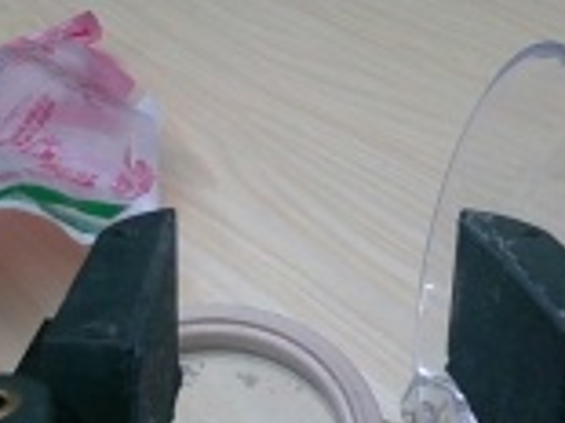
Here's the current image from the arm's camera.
Depth-wise, the spot at pixel (435,16) exceeds the spot at pixel (27,74) by 5.6 inches.
The spot at pixel (326,238) sits 14.1 inches from the camera.
Of the spot at pixel (373,16) and the spot at pixel (249,286), the camera is farther from the spot at pixel (373,16).
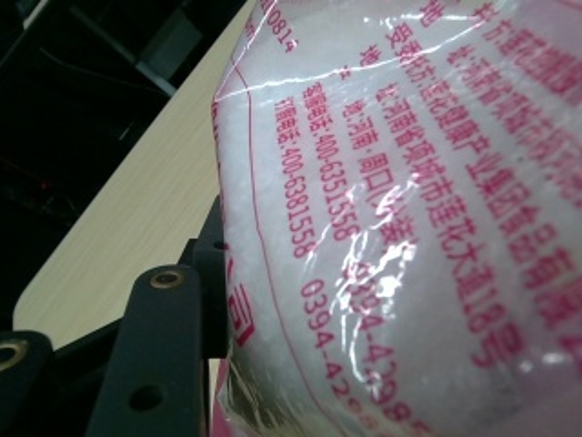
Depth-wise, the spot at pixel (213,77) exceeds the spot at pixel (153,233) by 3.1 inches.
The spot at pixel (26,277) sits 52.3 inches from the camera.
Of the spot at pixel (122,295) and the spot at pixel (210,272), the camera is farther from the spot at pixel (122,295).
